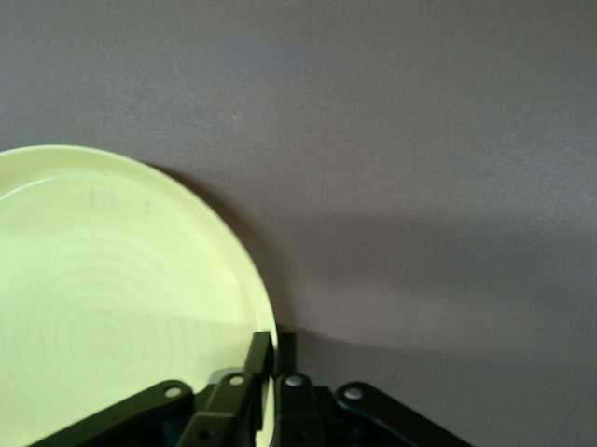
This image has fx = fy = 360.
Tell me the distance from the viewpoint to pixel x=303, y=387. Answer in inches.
Approx. 4.5 inches
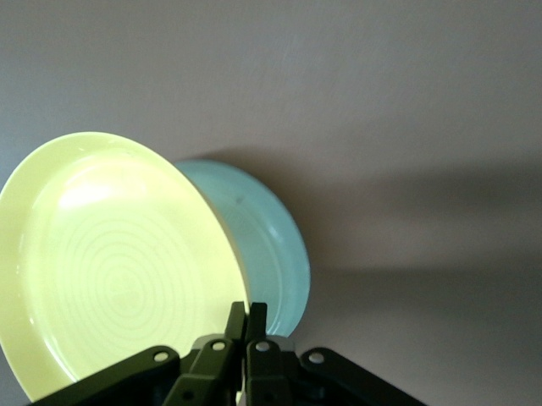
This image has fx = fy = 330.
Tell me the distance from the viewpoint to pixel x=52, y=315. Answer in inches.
Approx. 8.6 inches
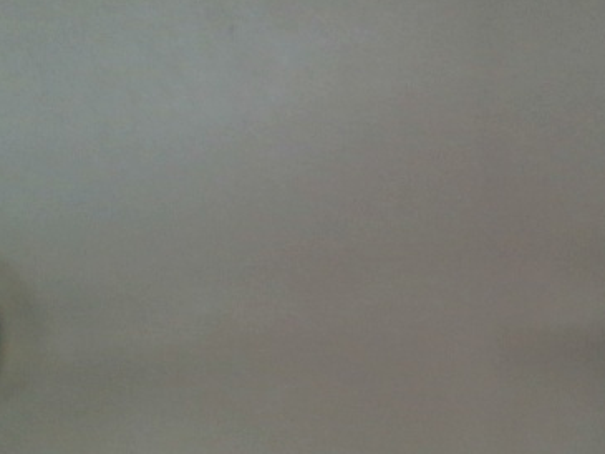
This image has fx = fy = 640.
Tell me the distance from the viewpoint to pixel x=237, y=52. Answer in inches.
Approx. 23.1 inches
